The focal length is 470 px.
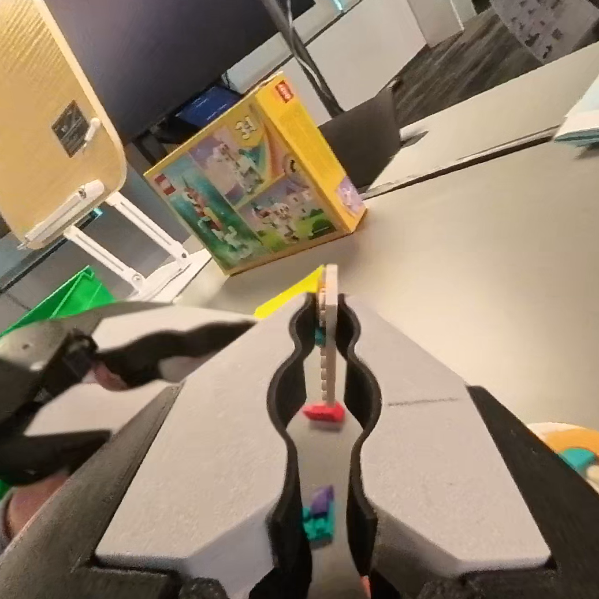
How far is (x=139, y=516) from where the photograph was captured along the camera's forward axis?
0.226 ft

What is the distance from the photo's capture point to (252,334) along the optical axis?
11.3cm

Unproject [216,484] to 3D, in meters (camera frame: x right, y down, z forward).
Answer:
(-0.013, 0.030, 0.073)

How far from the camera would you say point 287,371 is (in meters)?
0.101

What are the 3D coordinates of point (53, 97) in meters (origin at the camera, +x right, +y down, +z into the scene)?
(-0.283, -0.229, 0.588)

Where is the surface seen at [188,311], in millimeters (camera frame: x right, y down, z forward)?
(-51, 8, 222)

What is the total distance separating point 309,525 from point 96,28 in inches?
73.77

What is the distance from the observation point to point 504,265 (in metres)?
0.258

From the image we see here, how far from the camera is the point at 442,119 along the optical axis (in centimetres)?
53.9

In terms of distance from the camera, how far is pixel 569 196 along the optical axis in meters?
0.272

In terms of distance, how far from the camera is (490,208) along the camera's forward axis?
1.043 feet

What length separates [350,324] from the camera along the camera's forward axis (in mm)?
119

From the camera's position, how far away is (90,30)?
1.648m
